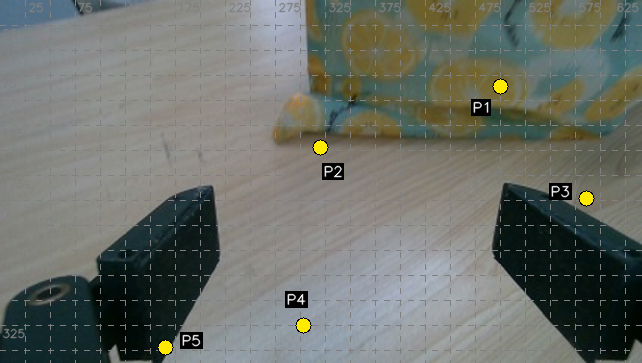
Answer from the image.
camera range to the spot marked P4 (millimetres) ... 163
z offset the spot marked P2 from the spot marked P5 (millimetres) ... 172
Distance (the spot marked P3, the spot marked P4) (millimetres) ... 195
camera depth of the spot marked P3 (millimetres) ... 210
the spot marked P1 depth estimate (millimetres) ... 226
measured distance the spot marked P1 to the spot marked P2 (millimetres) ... 132
